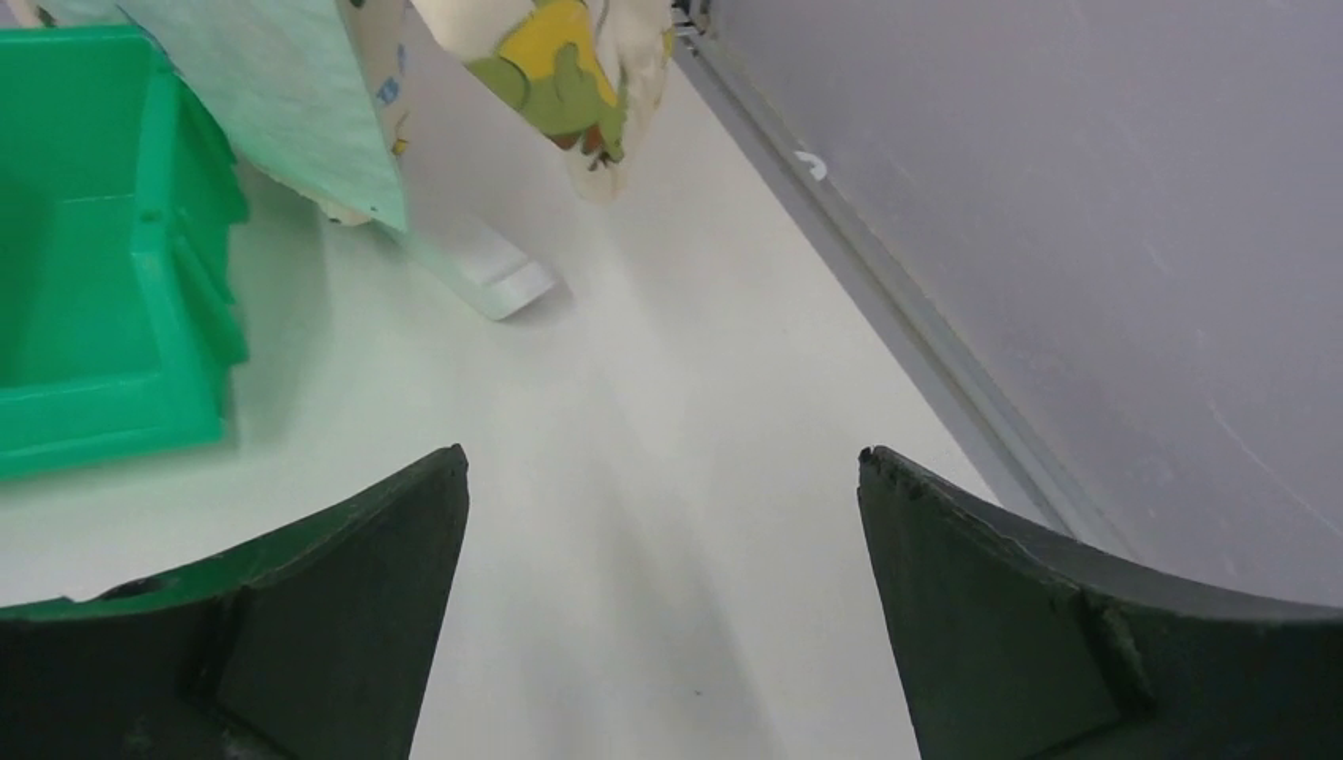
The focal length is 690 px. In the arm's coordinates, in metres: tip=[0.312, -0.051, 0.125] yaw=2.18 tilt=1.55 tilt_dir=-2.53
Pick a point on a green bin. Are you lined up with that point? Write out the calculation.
Green bin: pixel (124, 347)
Where the gripper would land, going straight down: (628, 632)
Error right in the picture ≈ -0.210 m
Error up in the picture ≈ 0.101 m
Picture right, in the arm's axes = (cos(yaw), sin(yaw)) = (cos(2.18), sin(2.18)) = (-0.572, 0.820)
Picture up, in the arm's axes = (-sin(yaw), cos(yaw)) = (-0.820, -0.572)
Move = error right * picture right + error up * picture up = -0.210 * (-0.572, 0.820) + 0.101 * (-0.820, -0.572) = (0.037, -0.230) m
New position = tip + move = (0.312, -0.051) + (0.037, -0.230) = (0.349, -0.281) m
Distance to move = sqrt(0.037^2 + (-0.230)^2) = 0.233 m
Lined up (within 0.02 m)? 0.233 >= 0.02, so no
